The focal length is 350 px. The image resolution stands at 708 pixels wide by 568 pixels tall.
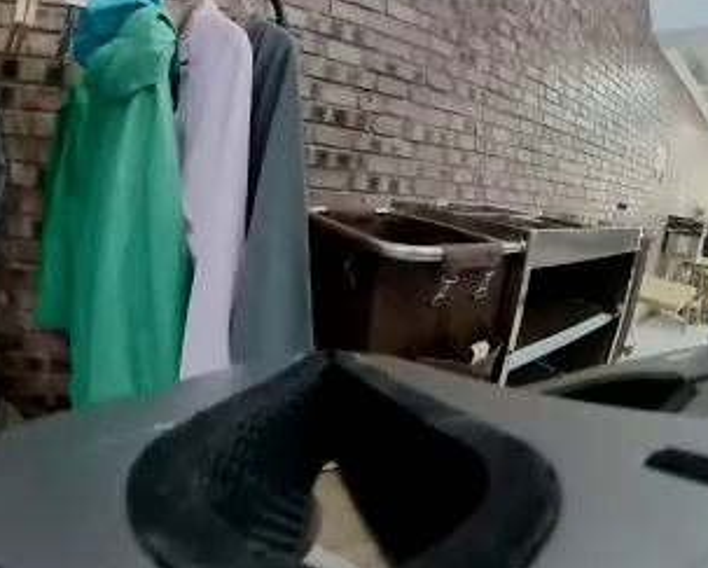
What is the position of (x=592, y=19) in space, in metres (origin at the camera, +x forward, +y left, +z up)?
(1.408, -1.388, 1.371)

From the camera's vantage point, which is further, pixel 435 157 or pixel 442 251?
pixel 435 157

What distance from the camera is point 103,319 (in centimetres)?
40.1

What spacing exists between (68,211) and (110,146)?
0.347 m

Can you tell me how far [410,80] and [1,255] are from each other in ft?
4.068

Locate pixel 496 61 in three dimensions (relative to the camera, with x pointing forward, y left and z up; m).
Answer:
(1.140, -0.577, 0.829)

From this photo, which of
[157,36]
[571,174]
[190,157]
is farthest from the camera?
[571,174]

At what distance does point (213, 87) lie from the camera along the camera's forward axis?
0.389 meters

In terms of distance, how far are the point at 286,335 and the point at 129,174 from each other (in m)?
0.300

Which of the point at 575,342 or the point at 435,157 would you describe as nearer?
the point at 435,157

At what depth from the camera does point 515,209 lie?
1.471m

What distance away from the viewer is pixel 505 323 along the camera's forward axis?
2.397 feet

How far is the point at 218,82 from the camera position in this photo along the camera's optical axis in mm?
385

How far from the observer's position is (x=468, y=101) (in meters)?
1.133

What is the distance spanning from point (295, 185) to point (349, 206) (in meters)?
0.601

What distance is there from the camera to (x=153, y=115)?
35.3 centimetres

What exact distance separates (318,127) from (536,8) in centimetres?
122.2

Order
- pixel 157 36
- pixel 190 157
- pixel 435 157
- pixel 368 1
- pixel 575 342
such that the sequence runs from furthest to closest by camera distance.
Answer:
pixel 575 342 > pixel 435 157 > pixel 368 1 > pixel 190 157 > pixel 157 36

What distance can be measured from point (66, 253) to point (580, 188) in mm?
2236

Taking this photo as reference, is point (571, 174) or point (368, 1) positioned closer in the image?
point (368, 1)

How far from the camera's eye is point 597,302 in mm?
1245

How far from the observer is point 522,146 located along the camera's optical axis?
1.367 m

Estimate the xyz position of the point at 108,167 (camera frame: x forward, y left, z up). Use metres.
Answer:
(0.365, 0.310, 0.134)
